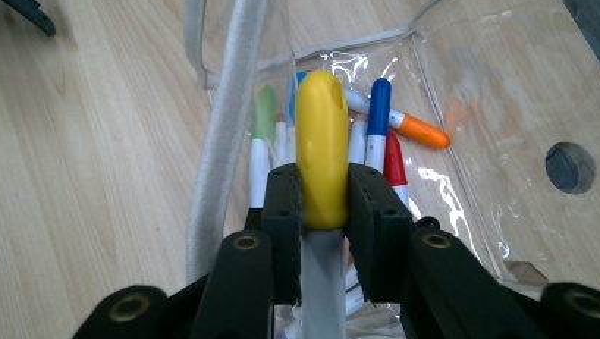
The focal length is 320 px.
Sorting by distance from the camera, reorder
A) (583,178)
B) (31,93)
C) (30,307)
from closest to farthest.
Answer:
(30,307) < (31,93) < (583,178)

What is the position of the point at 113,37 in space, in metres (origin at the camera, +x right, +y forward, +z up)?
(-0.162, 0.272, 0.115)

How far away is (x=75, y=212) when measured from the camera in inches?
9.68

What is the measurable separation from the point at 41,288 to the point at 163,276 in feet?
0.29

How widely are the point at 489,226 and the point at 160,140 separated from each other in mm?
289

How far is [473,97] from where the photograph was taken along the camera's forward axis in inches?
11.61

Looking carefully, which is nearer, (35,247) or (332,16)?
(35,247)

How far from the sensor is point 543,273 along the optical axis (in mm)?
274

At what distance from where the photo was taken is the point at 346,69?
0.941 feet

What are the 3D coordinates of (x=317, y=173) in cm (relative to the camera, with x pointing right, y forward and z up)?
(0.5, 10.1, -0.1)

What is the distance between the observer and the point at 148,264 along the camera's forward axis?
245 millimetres

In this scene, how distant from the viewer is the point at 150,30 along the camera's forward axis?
0.28 meters

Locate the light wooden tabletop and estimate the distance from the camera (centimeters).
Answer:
[96, 138], 25.7 centimeters

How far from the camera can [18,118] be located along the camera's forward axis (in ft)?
0.83

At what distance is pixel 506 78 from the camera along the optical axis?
302 mm

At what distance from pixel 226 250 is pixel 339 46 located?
0.26m

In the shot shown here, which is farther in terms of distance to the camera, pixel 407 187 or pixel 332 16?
pixel 332 16

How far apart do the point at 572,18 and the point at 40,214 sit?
51.6 cm
